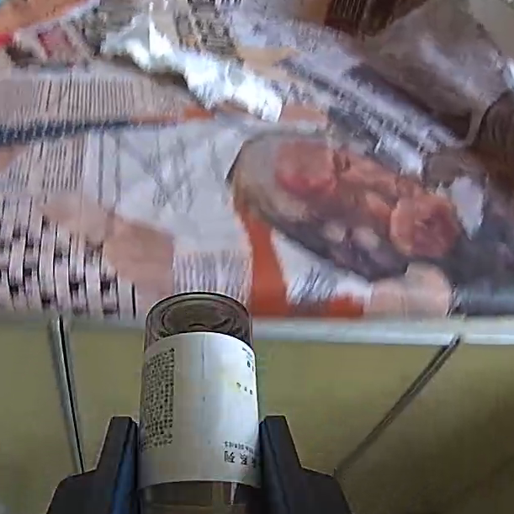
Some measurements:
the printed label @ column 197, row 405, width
2.4 cm
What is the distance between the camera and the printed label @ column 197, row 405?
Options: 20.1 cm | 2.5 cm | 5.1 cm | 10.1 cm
10.1 cm
